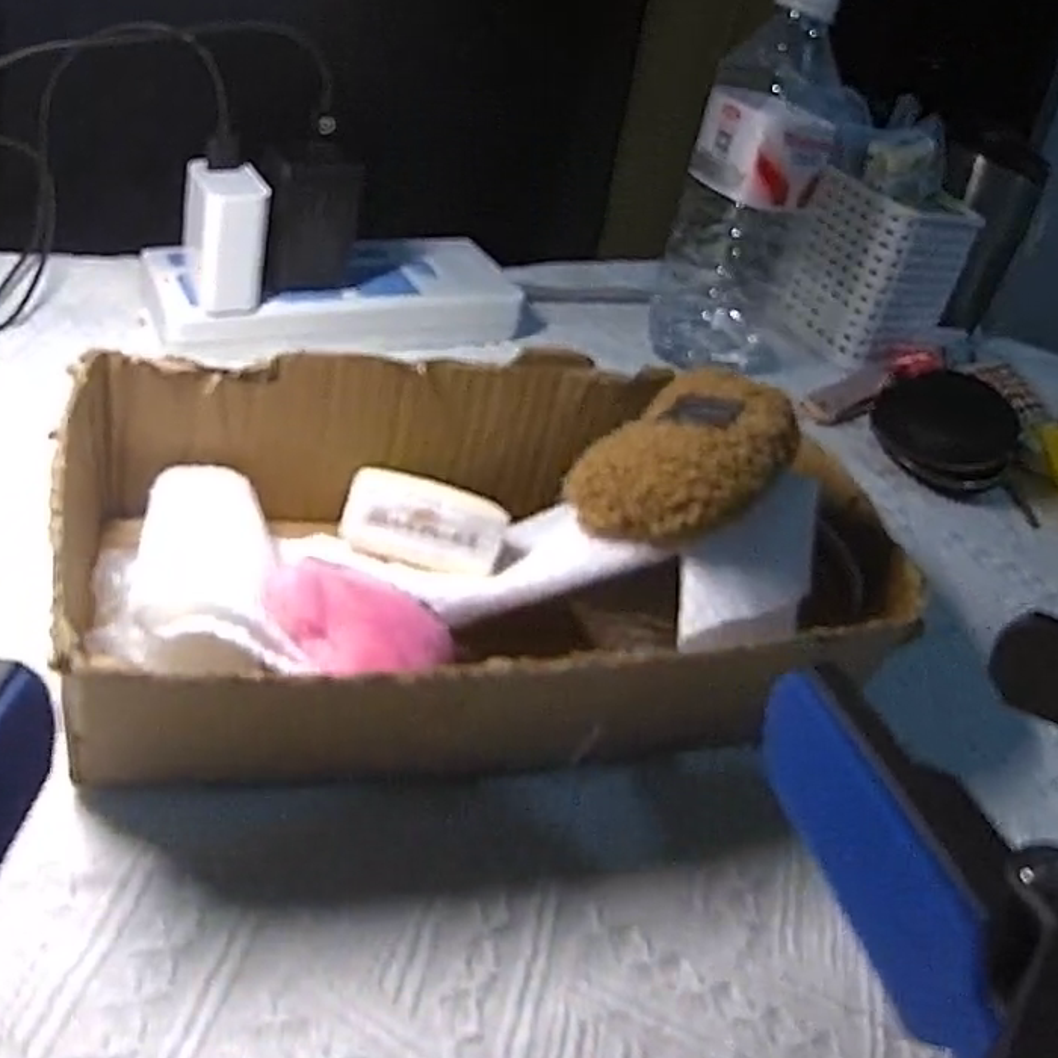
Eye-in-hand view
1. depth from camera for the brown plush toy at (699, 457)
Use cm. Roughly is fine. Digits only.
25
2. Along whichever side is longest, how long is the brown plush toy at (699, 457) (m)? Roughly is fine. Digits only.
0.07
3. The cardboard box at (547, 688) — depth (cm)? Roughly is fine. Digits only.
22
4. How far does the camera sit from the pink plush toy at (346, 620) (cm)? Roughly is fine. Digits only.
23
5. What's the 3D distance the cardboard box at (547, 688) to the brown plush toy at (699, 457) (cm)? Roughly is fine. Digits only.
8
